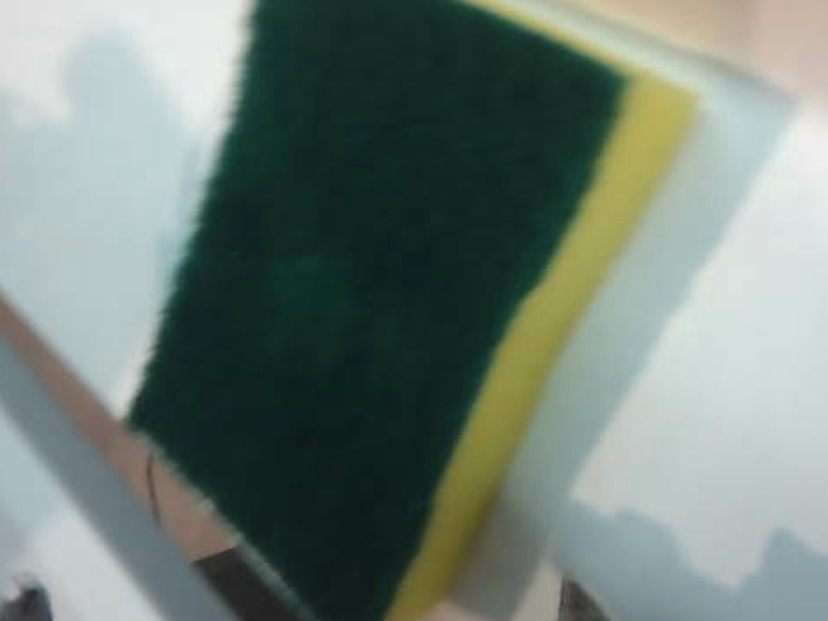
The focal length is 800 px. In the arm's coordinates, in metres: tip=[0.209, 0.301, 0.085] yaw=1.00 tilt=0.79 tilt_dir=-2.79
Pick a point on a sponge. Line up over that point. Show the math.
Sponge: pixel (391, 352)
Where the gripper would land: (498, 491)
Gap right in the image ≈ -0.012 m
Gap up in the image ≈ 0.023 m
Image right, in the arm's axes = (cos(yaw), sin(yaw)) = (cos(1.00), sin(1.00)) = (0.540, 0.841)
Image up, in the arm's axes = (-sin(yaw), cos(yaw)) = (-0.841, 0.540)
Move = gap right × image right + gap up × image up = -0.012 × (0.540, 0.841) + 0.023 × (-0.841, 0.540) = (-0.026, 0.002) m
New position = tip + move = (0.209, 0.301) + (-0.026, 0.002) = (0.183, 0.303) m
Length of the move = √((-0.026)² + 0.002²) = 0.026 m
Lined up to begin with (within 0.02 m)? 0.026 ≥ 0.02, so no
